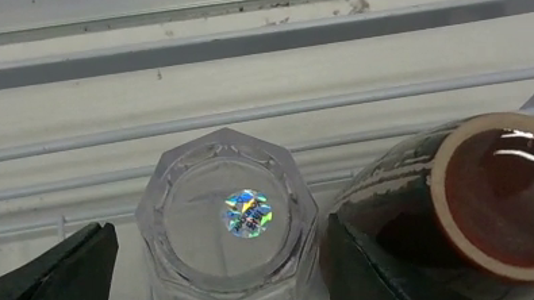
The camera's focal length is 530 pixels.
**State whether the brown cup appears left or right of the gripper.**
Right.

